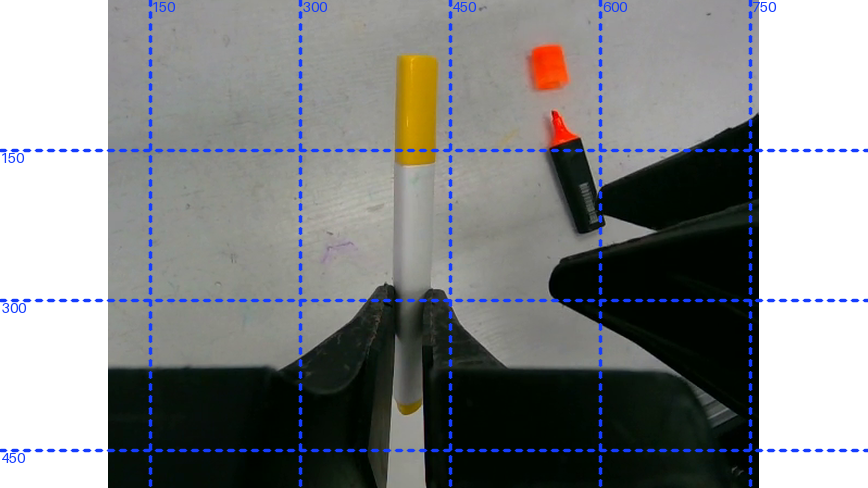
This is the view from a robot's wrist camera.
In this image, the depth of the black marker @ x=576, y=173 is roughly 336 millimeters.
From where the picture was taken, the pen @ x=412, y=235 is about 132 millimeters away.
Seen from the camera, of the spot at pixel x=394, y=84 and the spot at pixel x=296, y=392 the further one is the spot at pixel x=394, y=84.
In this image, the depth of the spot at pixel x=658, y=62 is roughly 380 millimeters.
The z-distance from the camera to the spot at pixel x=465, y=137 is 332 millimeters.
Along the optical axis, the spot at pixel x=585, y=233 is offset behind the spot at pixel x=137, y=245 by 70 millimeters.
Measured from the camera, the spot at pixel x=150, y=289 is 273 millimeters away.
